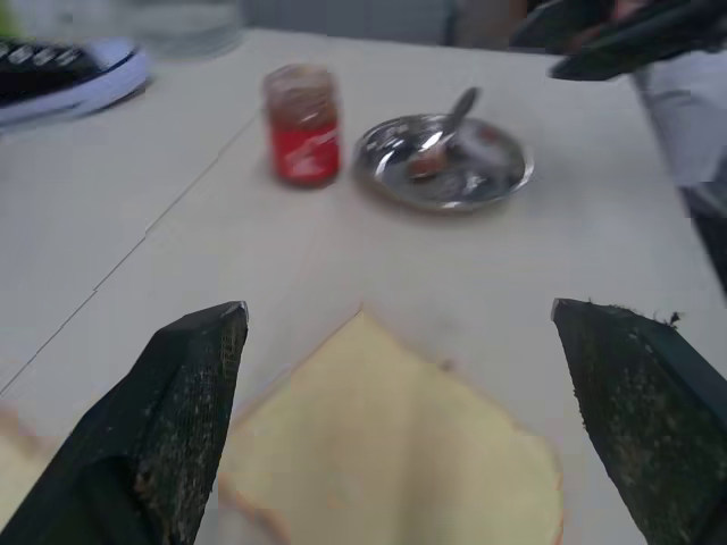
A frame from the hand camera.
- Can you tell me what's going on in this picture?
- Dark gripper fingers hover over a white table with what looks like slices of bread in front, and a jar and a metal plate holding a spoon farther back.
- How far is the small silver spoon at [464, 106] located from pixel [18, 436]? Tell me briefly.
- Estimated: 39.3 cm.
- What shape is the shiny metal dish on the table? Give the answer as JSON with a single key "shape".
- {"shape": "round"}
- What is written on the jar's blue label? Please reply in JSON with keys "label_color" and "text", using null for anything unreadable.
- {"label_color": "red, not blue", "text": null}
